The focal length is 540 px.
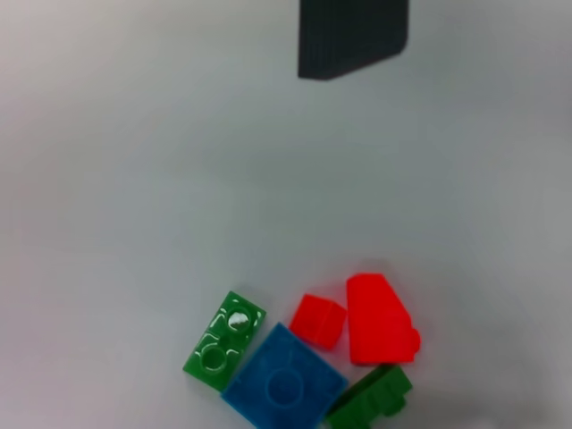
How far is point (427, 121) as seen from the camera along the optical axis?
230 millimetres

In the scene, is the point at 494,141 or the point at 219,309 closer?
the point at 219,309

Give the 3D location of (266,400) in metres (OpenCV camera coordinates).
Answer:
(-0.009, 0.064, 0.188)

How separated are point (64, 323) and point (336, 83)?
0.462 feet

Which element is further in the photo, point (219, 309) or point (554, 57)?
point (554, 57)

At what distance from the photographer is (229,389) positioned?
18.7 centimetres

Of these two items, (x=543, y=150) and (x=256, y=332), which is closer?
(x=256, y=332)

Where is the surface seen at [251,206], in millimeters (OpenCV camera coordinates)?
(-16, -4, 211)

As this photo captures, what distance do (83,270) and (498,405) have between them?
162 millimetres

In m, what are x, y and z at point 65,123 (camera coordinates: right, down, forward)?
(-0.086, -0.036, 0.208)

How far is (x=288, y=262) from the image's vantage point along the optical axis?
20.8 centimetres

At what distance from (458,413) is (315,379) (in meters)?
0.057

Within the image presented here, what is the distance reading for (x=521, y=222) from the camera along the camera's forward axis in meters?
0.225

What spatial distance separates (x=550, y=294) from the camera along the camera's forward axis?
0.219m

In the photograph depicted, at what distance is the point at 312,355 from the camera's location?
0.634 ft

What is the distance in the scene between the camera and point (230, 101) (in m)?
0.220

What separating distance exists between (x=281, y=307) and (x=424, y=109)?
0.104m

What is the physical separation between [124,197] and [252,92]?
0.066m

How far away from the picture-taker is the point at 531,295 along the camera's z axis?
8.59 inches

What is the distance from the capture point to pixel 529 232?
0.225 metres
